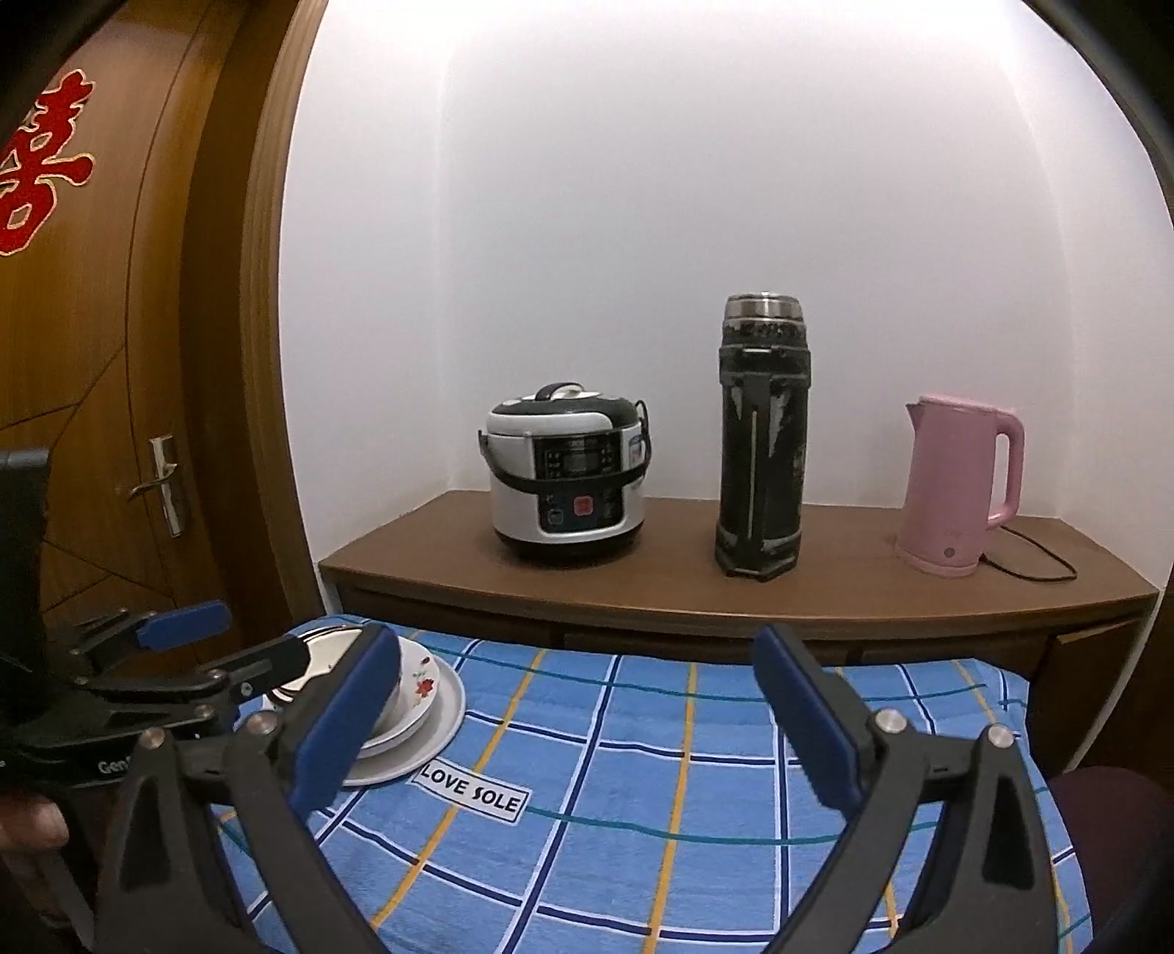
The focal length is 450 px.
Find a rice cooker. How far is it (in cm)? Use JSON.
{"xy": [569, 455], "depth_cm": 52.5}
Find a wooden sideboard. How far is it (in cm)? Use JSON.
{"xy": [438, 568], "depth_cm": 57.6}
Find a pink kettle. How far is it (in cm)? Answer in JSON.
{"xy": [947, 518], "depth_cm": 43.8}
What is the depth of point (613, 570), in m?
0.556
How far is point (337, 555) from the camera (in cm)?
61.5
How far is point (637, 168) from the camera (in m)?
0.665
